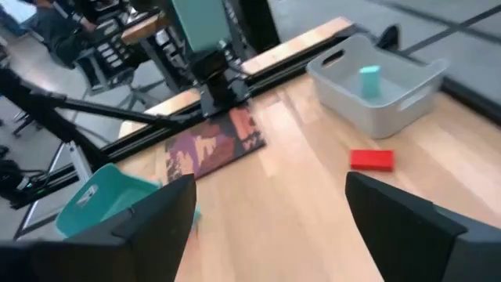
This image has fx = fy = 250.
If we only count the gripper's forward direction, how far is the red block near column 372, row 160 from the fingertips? 9.8 in
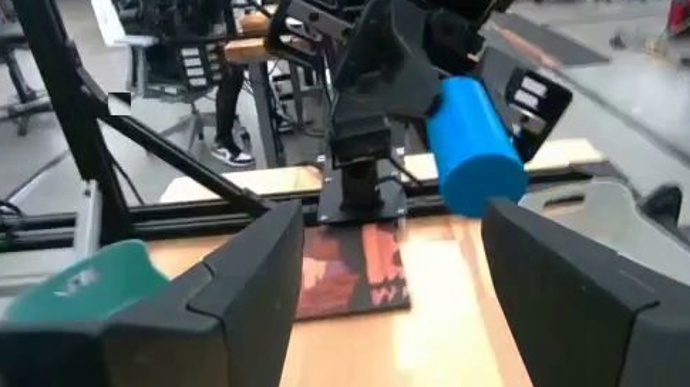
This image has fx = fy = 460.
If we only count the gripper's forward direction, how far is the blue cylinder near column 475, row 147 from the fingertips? 2.2 in
